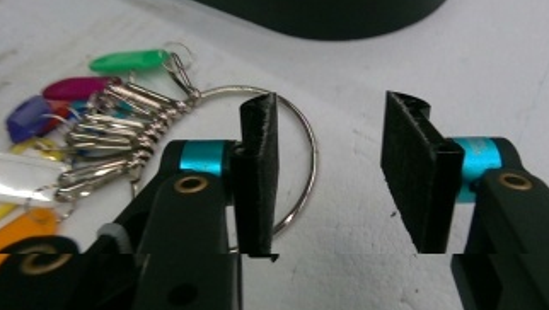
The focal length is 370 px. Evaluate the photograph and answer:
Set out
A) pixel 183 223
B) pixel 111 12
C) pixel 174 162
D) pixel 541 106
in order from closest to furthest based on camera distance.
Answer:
pixel 183 223, pixel 174 162, pixel 541 106, pixel 111 12

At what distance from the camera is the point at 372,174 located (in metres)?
0.158

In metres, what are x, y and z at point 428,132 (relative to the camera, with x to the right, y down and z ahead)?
(0.036, -0.005, 0.083)

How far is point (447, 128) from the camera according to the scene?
0.164 meters

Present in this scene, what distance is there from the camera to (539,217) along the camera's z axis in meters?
0.061

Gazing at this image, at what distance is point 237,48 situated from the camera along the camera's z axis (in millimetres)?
216

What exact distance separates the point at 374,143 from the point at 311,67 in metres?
0.060

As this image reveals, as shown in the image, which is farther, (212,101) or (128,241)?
(212,101)

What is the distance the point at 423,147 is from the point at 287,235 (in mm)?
81

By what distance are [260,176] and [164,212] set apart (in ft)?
0.074

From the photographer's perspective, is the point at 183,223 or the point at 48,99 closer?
the point at 183,223

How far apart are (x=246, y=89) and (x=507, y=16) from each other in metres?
0.154

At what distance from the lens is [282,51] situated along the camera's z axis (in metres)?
0.210

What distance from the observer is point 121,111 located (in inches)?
7.60

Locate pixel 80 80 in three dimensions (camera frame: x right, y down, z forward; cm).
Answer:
(-10.3, -4.0, 20.5)

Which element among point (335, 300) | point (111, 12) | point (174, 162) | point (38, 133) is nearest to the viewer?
point (174, 162)

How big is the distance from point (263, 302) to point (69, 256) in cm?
8.9

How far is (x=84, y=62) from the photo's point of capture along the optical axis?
23.0 centimetres

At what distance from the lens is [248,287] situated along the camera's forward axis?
0.460 ft

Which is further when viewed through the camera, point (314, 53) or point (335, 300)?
point (314, 53)

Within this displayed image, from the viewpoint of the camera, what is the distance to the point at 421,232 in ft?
0.276

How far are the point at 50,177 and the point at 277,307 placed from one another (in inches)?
4.60

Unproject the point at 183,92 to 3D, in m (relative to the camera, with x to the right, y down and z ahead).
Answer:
(-0.049, -0.034, 0.203)
